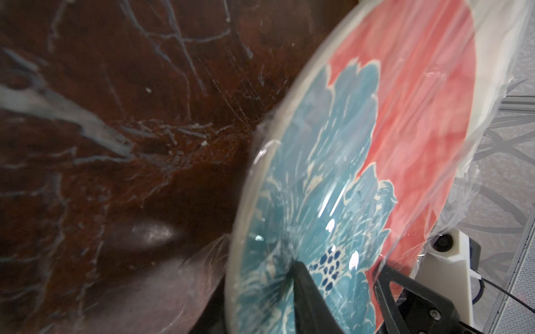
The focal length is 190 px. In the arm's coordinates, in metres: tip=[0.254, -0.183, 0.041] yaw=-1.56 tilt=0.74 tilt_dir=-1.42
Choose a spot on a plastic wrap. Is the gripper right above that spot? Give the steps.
Plastic wrap: pixel (419, 121)
Where the gripper would land: (234, 239)
Offset right in the image ≈ 0.115 m
Offset up in the image ≈ 0.062 m
Image right, in the arm's axes = (cos(yaw), sin(yaw)) = (cos(-1.56), sin(-1.56)) = (0.011, -1.000)
Image up, in the arm's axes = (-sin(yaw), cos(yaw)) = (1.000, 0.011)
Move = offset right * image right + offset up * image up = 0.115 * (0.011, -1.000) + 0.062 * (1.000, 0.011) = (0.063, -0.114) m
Target = tip + move = (0.254, -0.183) + (0.063, -0.114) = (0.317, -0.297) m
Length of the move = sqrt(0.063^2 + (-0.114)^2) = 0.130 m
Lined up (within 0.02 m)? 0.130 >= 0.02, so no
